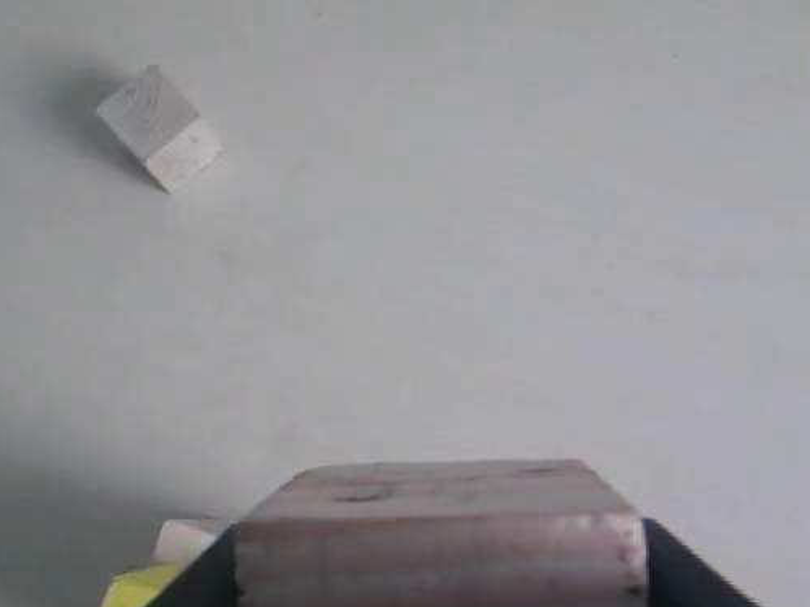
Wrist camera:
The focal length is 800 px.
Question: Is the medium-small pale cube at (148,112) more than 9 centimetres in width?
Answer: no

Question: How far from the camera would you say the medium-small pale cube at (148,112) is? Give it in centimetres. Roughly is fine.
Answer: 41 centimetres

